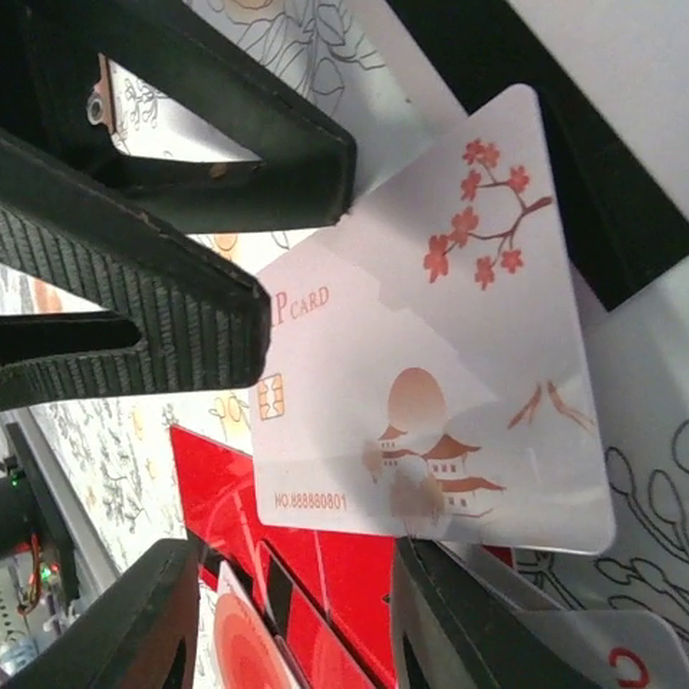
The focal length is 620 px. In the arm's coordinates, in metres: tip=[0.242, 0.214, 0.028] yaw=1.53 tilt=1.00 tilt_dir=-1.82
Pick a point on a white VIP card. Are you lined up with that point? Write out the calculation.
White VIP card: at (424, 409)
Where the gripper would land if lowered straight down: (373, 540)
Gap right in the picture ≈ 0.008 m
Gap up in the picture ≈ 0.024 m
Picture right, in the arm's axes = (cos(yaw), sin(yaw)) = (cos(1.53), sin(1.53)) = (0.041, 0.999)
Picture up, in the arm's axes = (-sin(yaw), cos(yaw)) = (-0.999, 0.041)
Move = gap right × picture right + gap up × picture up = 0.008 × (0.041, 0.999) + 0.024 × (-0.999, 0.041) = (-0.024, 0.009) m
Goal = tip + move = (0.242, 0.214) + (-0.024, 0.009) = (0.218, 0.223) m
Length of the move = √((-0.024)² + 0.009²) = 0.026 m
Lined up (within 0.02 m)? 0.026 ≥ 0.02, so no
